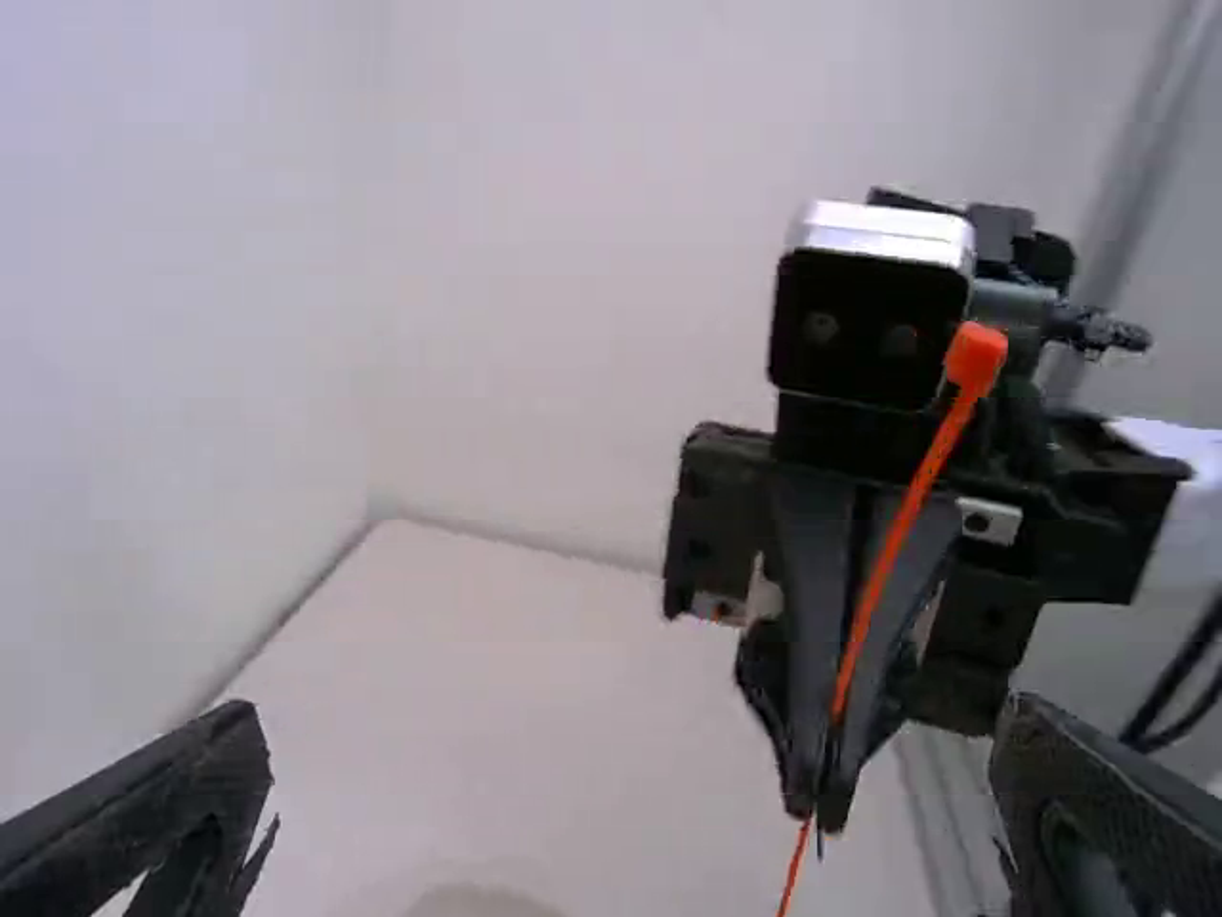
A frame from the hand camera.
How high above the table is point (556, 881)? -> 0.0 centimetres.
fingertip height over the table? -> 48.2 centimetres.
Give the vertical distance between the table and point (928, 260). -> 53.6 centimetres.
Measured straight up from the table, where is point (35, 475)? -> 28.8 centimetres.
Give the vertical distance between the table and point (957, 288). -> 53.2 centimetres.
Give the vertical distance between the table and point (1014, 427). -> 47.8 centimetres.
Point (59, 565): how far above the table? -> 21.5 centimetres.
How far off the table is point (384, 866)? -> 0.0 centimetres.
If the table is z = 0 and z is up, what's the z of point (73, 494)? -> 26.1 centimetres.
